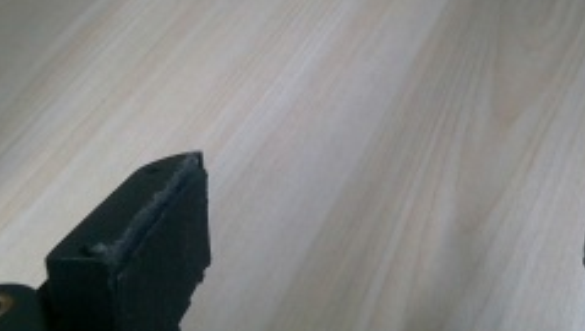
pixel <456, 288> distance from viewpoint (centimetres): 14.4
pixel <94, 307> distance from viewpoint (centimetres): 6.9
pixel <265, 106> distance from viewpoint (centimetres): 18.2
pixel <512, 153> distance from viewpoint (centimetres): 16.5
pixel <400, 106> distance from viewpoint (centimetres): 17.8
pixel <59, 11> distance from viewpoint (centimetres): 21.4
